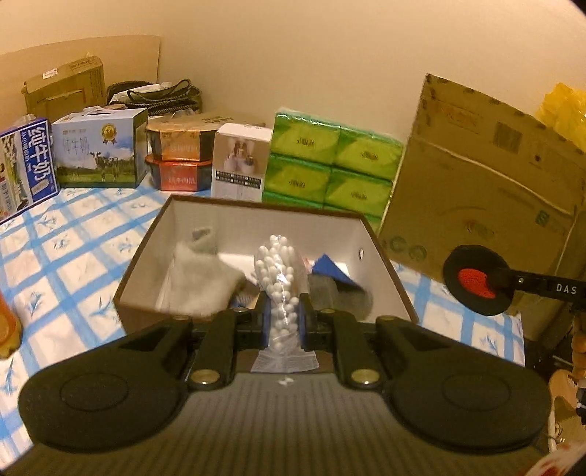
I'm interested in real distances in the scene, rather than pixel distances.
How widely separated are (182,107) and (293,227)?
104.8cm

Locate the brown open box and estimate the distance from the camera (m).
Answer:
(139,271), 0.307 m

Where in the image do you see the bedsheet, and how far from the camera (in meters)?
(73, 234), 0.459 meters

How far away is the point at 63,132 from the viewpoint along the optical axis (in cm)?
52.2

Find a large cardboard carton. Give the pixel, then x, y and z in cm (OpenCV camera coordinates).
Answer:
[487, 183], at (36.9, -8.9, 39.5)

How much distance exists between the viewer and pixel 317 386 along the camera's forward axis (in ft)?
0.19

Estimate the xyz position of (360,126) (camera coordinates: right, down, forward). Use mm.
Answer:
(301, -423, 1012)

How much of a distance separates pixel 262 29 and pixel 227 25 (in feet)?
0.73

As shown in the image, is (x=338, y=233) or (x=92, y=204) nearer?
(x=338, y=233)

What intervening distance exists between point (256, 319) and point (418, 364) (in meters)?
0.07

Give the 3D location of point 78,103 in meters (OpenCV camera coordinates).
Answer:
(-0.929, -0.578, 0.857)

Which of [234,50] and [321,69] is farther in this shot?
[234,50]

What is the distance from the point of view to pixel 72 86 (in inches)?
32.53

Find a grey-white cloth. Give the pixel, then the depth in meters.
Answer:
(198, 278), 0.366 meters

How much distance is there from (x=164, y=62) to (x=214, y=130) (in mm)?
1250

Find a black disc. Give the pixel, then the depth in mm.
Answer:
(476,280), 227 mm

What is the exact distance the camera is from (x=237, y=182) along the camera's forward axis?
61.7 cm

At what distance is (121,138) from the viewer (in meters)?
0.58

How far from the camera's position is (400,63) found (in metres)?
0.81

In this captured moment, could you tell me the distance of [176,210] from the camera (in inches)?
17.58

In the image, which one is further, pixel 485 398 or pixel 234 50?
pixel 234 50

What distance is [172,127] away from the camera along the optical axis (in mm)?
602
